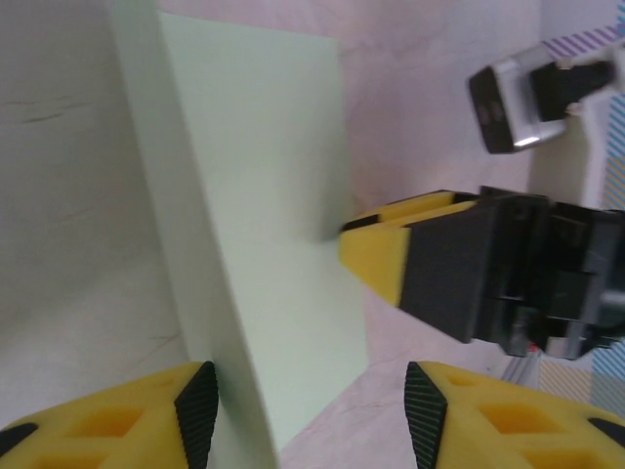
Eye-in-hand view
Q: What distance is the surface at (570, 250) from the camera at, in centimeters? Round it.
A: 15 centimeters
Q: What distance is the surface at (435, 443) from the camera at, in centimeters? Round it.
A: 7 centimeters
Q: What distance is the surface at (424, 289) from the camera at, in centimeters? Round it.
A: 16 centimeters
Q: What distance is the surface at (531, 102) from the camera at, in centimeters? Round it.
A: 16 centimeters
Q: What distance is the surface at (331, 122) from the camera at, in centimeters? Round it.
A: 19 centimeters
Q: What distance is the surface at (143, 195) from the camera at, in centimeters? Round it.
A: 13 centimeters
